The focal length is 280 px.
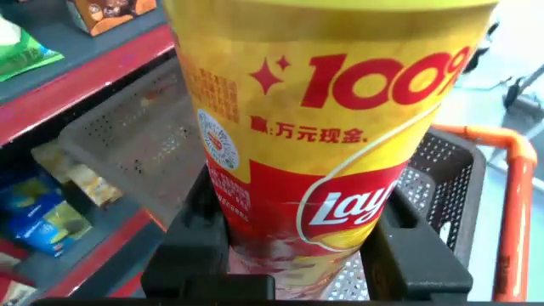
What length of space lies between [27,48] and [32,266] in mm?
499

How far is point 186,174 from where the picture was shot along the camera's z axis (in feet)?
1.542

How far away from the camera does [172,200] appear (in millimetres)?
437

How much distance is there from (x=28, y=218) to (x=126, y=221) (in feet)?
0.640

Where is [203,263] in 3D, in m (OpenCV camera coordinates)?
(-0.017, 0.029, 0.072)

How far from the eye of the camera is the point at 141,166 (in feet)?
1.523

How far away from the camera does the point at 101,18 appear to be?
0.449 metres

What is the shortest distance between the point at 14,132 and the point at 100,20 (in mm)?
216

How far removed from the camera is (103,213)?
0.702m

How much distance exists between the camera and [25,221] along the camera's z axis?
55.5 cm

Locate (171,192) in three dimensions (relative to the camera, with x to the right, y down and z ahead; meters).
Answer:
(-0.159, 0.066, 0.446)

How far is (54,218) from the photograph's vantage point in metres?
0.574

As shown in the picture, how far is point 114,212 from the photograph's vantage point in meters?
0.709

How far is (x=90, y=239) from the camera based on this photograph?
667 mm

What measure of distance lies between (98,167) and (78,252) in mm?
383

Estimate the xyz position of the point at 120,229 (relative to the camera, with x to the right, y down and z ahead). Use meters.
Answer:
(-0.377, 0.195, 0.692)

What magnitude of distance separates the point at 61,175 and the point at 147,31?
400 millimetres

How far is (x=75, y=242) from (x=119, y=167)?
34.7 centimetres
